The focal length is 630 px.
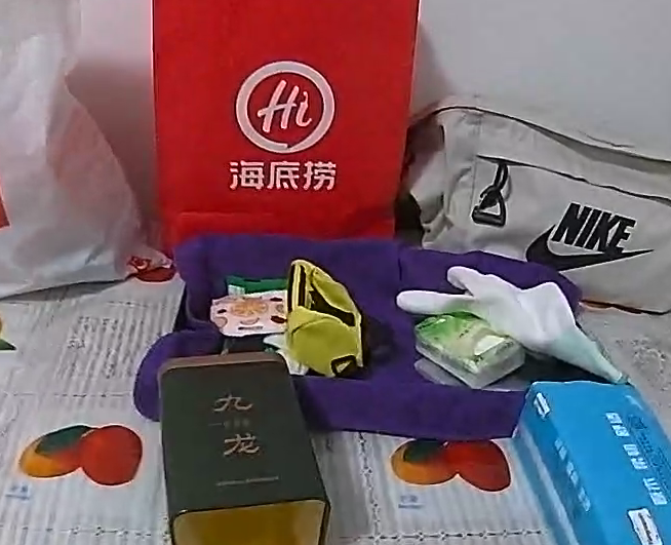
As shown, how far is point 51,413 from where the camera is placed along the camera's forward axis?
40.4cm

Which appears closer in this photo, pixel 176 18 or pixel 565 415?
pixel 565 415

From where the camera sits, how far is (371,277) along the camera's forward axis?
22.64 inches

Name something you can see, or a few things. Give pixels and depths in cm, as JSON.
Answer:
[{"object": "blue tissue pack", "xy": [616, 482], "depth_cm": 32.6}, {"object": "dark green tin", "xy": [241, 472], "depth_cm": 29.9}, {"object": "red paper bag", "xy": [287, 103], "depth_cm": 54.6}, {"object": "purple cloth", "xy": [410, 400], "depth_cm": 41.3}, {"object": "white glove", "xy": [523, 308], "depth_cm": 47.0}, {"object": "grey Nike bag", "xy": [564, 205], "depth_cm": 59.6}]

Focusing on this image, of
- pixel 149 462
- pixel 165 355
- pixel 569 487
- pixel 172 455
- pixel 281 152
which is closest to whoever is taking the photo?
pixel 172 455

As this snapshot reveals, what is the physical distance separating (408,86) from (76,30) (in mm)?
291

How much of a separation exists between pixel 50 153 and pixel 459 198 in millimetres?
378

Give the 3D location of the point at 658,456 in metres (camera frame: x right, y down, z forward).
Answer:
(0.206, 0.106, 0.348)

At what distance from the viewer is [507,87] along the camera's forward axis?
2.311ft

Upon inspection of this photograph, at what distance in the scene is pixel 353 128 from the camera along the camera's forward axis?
0.569 meters

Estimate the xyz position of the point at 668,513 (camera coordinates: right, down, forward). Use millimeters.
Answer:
(194, 128, 306)

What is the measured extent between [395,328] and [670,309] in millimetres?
365

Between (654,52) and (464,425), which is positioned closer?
(464,425)

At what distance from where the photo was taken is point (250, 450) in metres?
0.313

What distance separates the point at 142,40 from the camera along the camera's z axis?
60.2 centimetres

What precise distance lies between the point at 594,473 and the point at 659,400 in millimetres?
213

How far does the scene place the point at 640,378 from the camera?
0.524 m

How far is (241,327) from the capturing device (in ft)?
1.569
